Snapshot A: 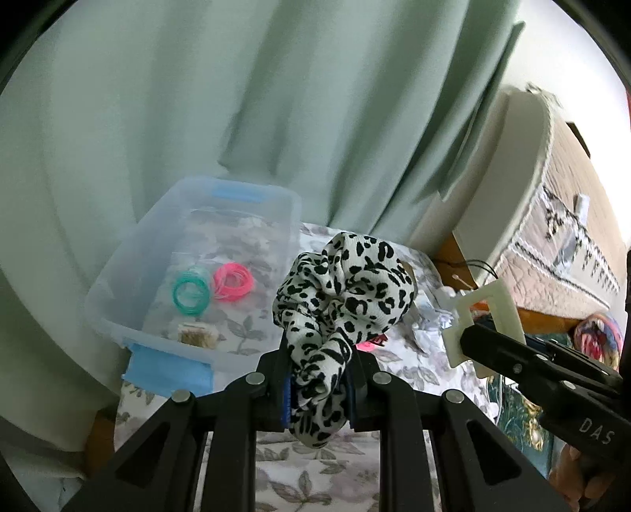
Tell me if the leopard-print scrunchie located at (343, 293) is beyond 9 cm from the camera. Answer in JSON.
{"answer": true}
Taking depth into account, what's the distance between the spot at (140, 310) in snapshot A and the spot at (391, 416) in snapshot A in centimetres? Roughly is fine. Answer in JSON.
{"answer_cm": 36}
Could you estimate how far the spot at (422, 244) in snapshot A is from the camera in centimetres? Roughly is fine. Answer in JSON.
{"answer_cm": 65}
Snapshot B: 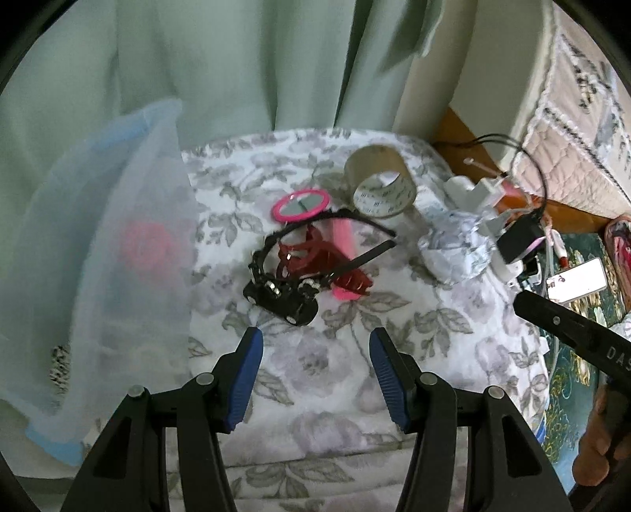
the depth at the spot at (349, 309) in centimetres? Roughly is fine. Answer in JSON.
{"answer_cm": 25}
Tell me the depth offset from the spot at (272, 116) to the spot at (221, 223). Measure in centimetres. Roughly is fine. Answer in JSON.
{"answer_cm": -7}
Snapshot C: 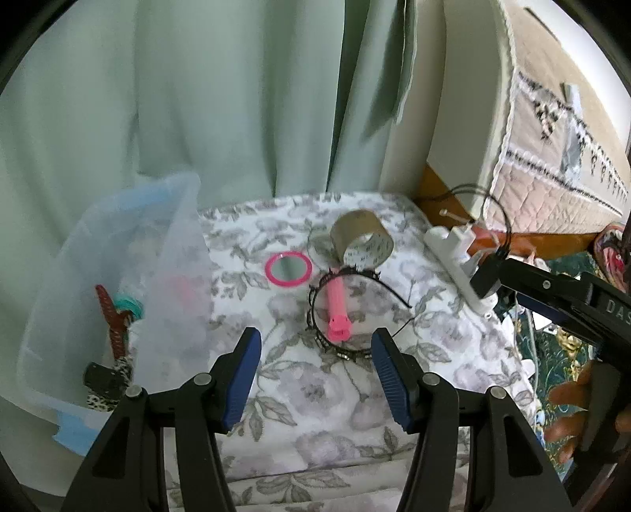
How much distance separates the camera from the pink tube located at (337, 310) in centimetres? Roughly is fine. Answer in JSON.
{"answer_cm": 31}
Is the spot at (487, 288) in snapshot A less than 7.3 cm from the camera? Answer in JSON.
{"answer": false}
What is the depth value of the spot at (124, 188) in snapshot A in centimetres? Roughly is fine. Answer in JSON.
{"answer_cm": 30}
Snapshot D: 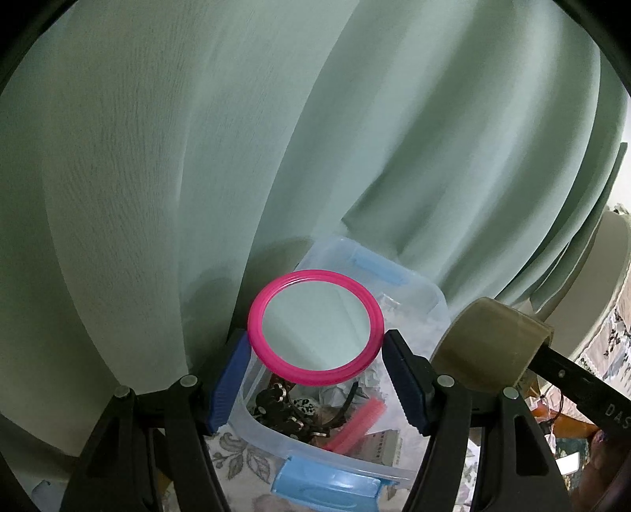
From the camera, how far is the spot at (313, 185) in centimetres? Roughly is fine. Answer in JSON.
{"answer_cm": 35}
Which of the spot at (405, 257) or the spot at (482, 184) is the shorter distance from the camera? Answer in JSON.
{"answer": "spot at (482, 184)"}
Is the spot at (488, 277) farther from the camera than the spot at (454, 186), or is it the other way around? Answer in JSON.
{"answer": "spot at (488, 277)"}
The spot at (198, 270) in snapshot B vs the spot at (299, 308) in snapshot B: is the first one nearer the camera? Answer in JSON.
{"answer": false}
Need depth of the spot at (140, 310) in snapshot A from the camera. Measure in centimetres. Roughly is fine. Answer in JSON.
{"answer_cm": 29}
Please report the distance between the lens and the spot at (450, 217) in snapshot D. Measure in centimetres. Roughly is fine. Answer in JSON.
{"answer_cm": 38}
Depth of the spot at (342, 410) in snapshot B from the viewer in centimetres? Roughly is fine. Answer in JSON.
{"answer_cm": 20}
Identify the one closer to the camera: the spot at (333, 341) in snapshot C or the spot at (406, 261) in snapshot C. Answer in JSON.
{"answer": "spot at (333, 341) in snapshot C"}
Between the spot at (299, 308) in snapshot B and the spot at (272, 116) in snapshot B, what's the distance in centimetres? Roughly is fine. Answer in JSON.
{"answer_cm": 35}
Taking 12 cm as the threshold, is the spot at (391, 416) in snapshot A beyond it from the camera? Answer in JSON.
{"answer": false}
